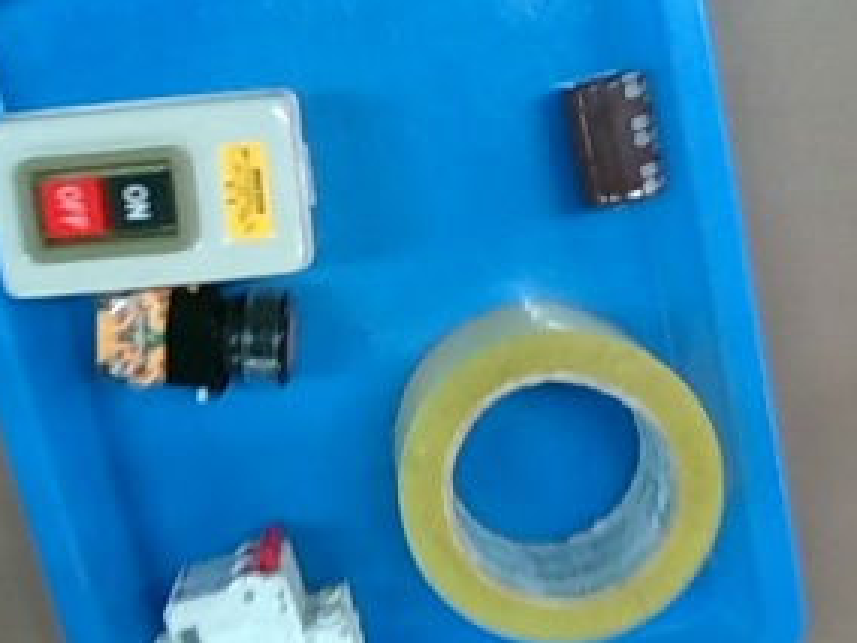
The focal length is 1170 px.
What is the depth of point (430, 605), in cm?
45.6
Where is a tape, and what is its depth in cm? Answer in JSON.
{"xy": [608, 578], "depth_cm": 41.1}
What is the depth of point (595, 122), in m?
0.391
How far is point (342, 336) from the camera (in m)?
0.431
